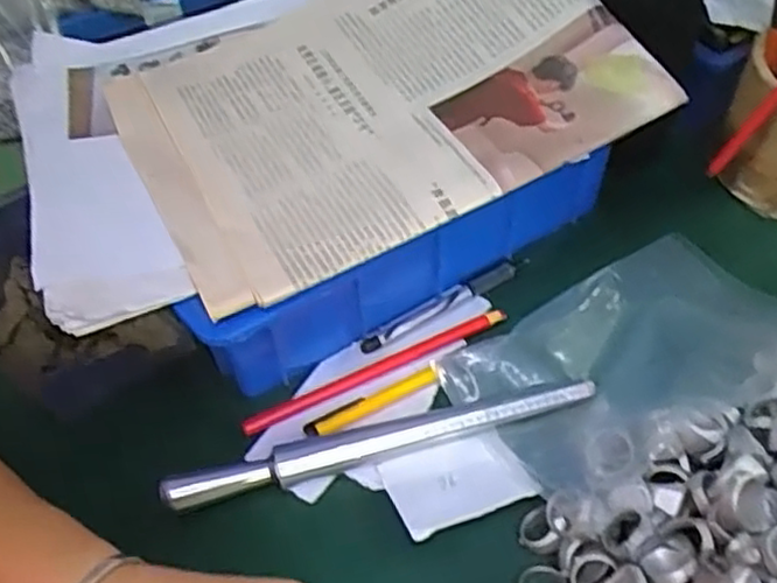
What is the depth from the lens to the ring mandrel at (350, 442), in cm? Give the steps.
Edges: (160, 499), (593, 381)
Actual size parallel to the image plane ~ 24.8 cm
Size in pixels = sqrt((593 - 160)**2 + (499 - 381)**2) = 449 px
Focal length ~ 790 px
Distance from the camera = focal length * actual size / size in pixels = 790 * 24.8 / 449 = 43.6 cm
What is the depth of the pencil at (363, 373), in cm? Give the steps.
Edges: (242, 431), (503, 311)
Actual size parallel to the image plane ~ 17.1 cm
Size in pixels = sqrt((503 - 242)**2 + (431 - 311)**2) = 287 px
Distance from the camera = focal length * actual size / size in pixels = 790 * 17.1 / 287 = 47.1 cm
